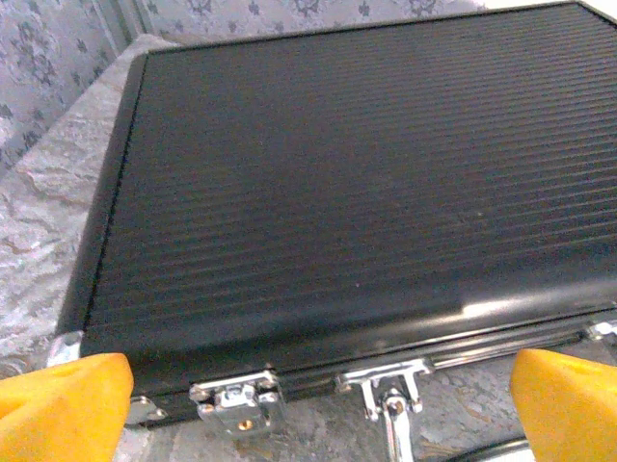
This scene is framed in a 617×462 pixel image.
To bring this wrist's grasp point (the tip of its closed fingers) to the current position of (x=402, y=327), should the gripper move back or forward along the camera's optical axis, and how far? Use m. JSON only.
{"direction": "forward", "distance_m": 0.019}

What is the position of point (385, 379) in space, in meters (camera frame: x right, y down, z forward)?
(0.024, 0.050, 0.127)

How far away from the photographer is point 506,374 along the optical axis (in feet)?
0.518

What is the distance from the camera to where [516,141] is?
0.153 meters

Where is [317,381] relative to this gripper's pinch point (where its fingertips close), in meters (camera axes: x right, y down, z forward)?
(0.000, 0.015, 0.033)

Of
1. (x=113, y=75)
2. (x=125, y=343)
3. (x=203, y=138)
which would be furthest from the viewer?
(x=113, y=75)

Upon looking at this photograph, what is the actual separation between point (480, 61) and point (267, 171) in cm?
13.4

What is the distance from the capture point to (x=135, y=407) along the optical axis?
0.118 m

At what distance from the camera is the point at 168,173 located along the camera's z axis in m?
0.151

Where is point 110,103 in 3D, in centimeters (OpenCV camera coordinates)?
(-17.0, -10.8, 31.5)

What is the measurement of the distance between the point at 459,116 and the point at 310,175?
0.244 feet

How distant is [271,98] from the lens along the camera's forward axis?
0.599ft

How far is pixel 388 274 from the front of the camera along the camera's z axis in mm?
115

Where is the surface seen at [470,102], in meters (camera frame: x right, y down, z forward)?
(0.072, -0.059, 0.173)

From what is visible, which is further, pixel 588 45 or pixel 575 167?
pixel 588 45

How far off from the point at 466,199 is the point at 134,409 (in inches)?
5.16

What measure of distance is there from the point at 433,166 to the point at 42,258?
0.696 ft

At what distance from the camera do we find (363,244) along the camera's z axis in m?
0.123

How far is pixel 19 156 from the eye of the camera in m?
0.303

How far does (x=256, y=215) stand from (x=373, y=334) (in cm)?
5.7

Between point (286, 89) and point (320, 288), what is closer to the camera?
point (320, 288)

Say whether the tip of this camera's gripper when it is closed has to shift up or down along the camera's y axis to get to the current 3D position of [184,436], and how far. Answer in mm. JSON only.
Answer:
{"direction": "down", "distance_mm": 47}

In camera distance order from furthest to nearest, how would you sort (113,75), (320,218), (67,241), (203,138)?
1. (113,75)
2. (67,241)
3. (203,138)
4. (320,218)

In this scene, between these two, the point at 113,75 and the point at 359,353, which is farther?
the point at 113,75

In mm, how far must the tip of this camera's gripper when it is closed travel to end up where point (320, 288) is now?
28

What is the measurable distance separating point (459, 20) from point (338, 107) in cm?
12.2

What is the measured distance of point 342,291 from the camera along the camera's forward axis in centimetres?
11.3
